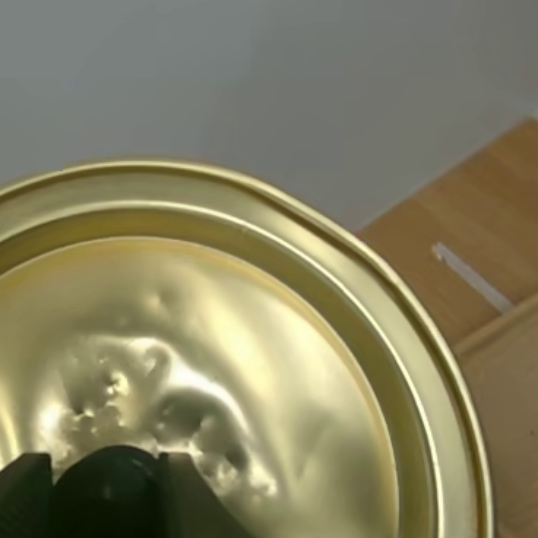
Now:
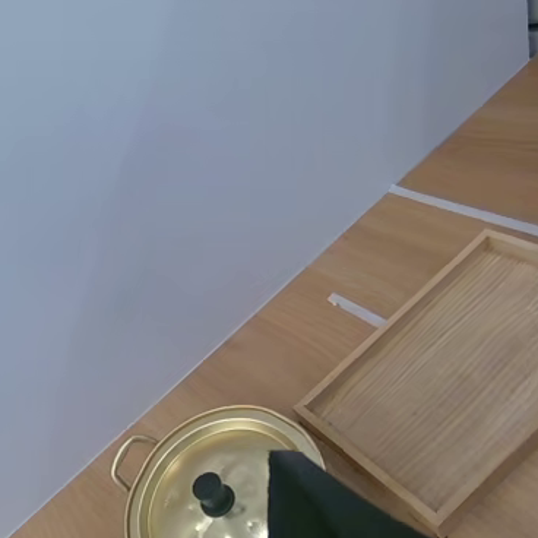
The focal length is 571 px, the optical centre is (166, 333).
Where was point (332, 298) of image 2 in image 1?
[437, 250]
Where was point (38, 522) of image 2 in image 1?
hidden
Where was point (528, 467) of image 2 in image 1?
out of view
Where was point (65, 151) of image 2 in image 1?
[181, 10]
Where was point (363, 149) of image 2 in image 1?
[532, 57]
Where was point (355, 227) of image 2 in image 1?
[480, 157]
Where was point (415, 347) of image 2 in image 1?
out of view
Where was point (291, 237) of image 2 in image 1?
[408, 160]
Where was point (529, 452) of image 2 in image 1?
out of view
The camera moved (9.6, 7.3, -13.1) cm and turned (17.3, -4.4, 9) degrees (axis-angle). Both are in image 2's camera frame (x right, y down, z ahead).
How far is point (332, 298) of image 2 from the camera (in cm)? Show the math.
In image 1: (437, 250)
Lens distortion: small
Corrected for the turn = (437, 250) rotated by (-17.3, 4.4, -9) degrees = (487, 377)
Shift in x = 487 - 332 = 155 px
Pixels from centre = 487 - 166 = 321 px
Depth = (focal length · move right - pixels from centre · move ahead) / shift = (571 · 9.6 - 321 · (-13.1)) / 155 = (5481.6 - (-4205.1)) / 155 = 9686.7 / 155 = 62.5 cm
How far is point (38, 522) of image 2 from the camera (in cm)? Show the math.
In image 1: hidden, so can't triangulate
Depth by eye ≈ 61.3 cm
